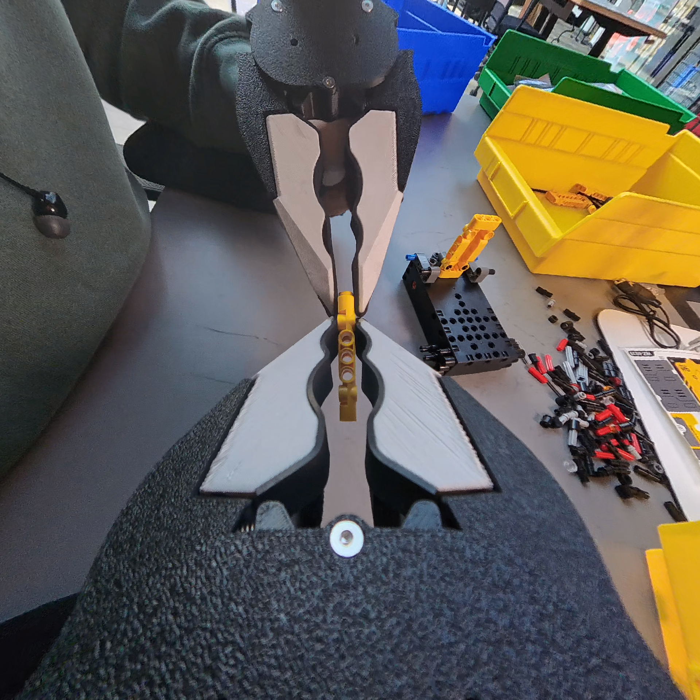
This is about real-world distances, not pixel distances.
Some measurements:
Please determine how far apart point (537, 292) and point (488, 110) are.
=> Going straight from point (537, 292) to point (488, 110) covers 47.5 cm.
is point (537, 292) closer than 52 cm to the camera
=> yes
Tell me how far into the scene point (167, 496) sits, measured from the camera.
=> Point (167, 496) is at a depth of 6.2 cm.
Roughly how far is point (149, 158) from point (575, 14) in the actual scene?
=> Straight-line distance, point (149, 158) to point (575, 14): 364.9 cm.
closer to camera: point (575, 14) or point (149, 158)?
=> Out of point (575, 14) and point (149, 158), closest to the camera is point (149, 158).
